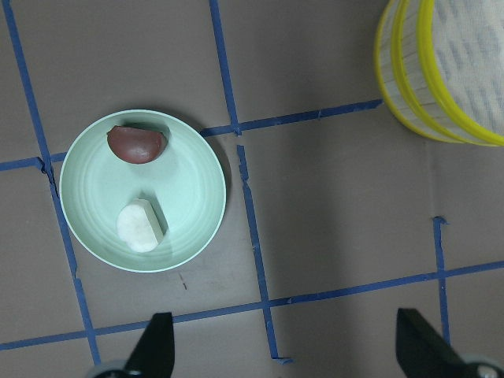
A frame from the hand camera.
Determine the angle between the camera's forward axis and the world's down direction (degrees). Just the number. 9
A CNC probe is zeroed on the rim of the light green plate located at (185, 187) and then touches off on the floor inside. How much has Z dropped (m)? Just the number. 0.024
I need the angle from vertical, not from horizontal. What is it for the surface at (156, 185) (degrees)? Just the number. 90
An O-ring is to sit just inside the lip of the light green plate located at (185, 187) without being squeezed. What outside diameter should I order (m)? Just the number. 0.190
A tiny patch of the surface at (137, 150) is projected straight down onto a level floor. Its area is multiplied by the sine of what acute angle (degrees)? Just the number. 83
